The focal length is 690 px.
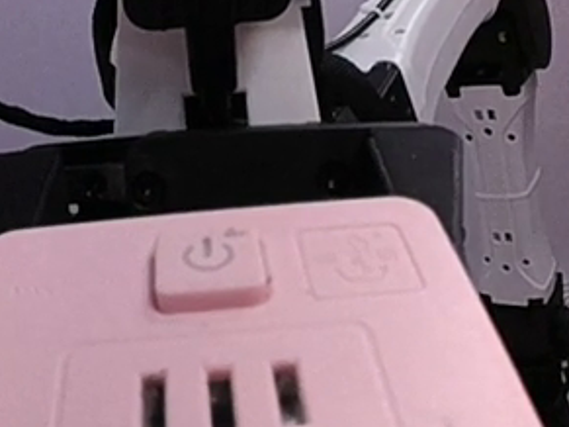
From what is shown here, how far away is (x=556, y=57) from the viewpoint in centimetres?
72.7

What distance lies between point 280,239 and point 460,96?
441mm

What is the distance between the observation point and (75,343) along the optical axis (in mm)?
67

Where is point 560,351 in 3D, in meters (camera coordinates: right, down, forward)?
(0.255, 0.122, 0.594)

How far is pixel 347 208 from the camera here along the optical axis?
8.6cm

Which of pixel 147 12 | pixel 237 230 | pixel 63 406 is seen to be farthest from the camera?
pixel 147 12

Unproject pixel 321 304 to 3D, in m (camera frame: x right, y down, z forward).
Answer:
(0.004, 0.010, 0.072)

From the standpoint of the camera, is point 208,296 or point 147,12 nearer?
point 208,296

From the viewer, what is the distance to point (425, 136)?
0.143 m

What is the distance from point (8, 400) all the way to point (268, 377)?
25mm

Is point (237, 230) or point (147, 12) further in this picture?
point (147, 12)

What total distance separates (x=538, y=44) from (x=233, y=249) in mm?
443

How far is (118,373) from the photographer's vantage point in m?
0.064

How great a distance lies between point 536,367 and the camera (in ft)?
1.974

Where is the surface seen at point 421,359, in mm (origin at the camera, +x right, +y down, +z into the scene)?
(13, 14, 65)

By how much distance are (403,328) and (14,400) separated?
3.9 cm

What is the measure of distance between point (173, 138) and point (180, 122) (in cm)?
2.3

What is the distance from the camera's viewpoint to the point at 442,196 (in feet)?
0.438

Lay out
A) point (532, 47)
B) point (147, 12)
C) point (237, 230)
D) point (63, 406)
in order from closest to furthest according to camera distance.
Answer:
point (63, 406)
point (237, 230)
point (147, 12)
point (532, 47)

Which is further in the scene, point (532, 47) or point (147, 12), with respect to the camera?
point (532, 47)

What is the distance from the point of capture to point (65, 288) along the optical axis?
74 millimetres

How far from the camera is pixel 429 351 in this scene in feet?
0.217
